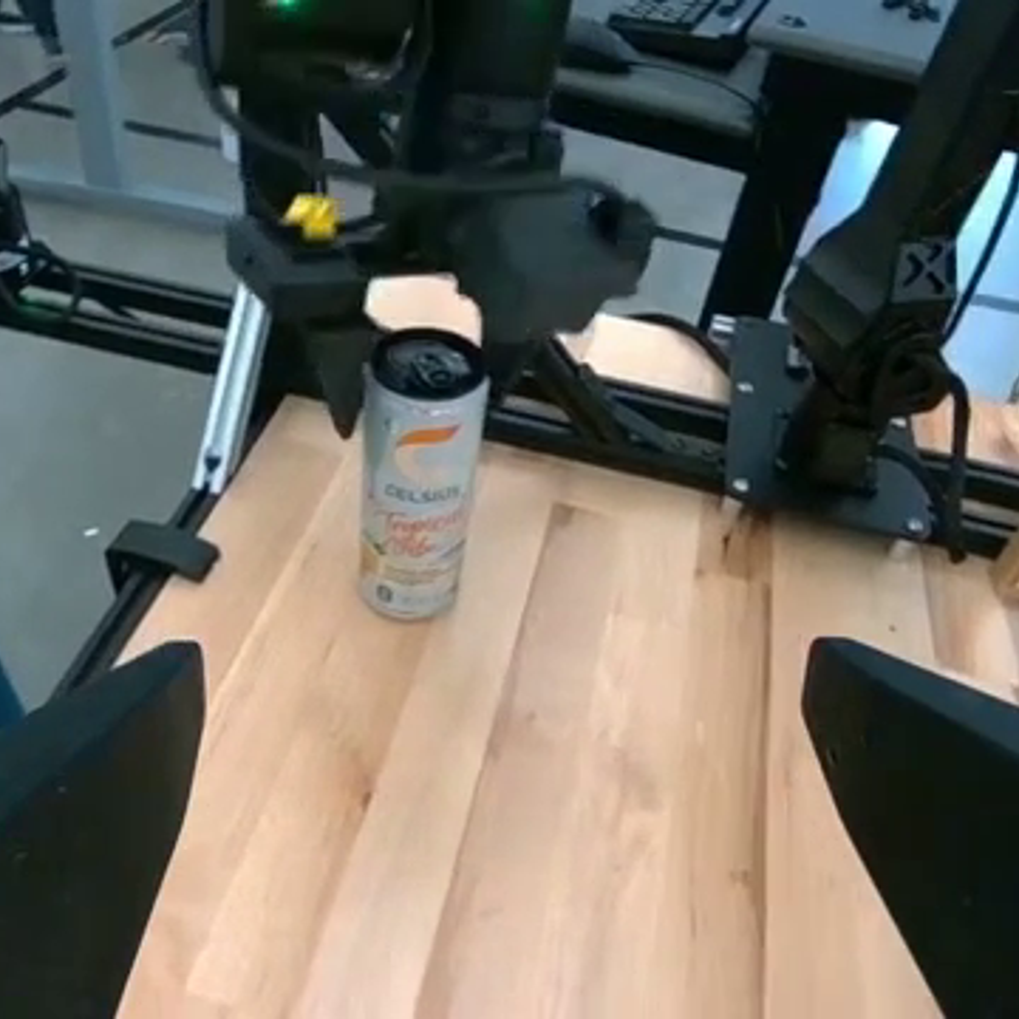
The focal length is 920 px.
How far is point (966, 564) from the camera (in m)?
0.570
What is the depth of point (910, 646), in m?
0.520
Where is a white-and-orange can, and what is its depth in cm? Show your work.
Pixel: (414, 482)
Edges: (362, 468), (475, 481)
Span in pixels = √((475 − 362)² + (481 − 468)²) = 114 px
Real span ≈ 5.5 cm
Depth = focal length × real span / span in pixels = 920 × 5.5 / 114 = 44.4 cm
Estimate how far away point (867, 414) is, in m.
0.537
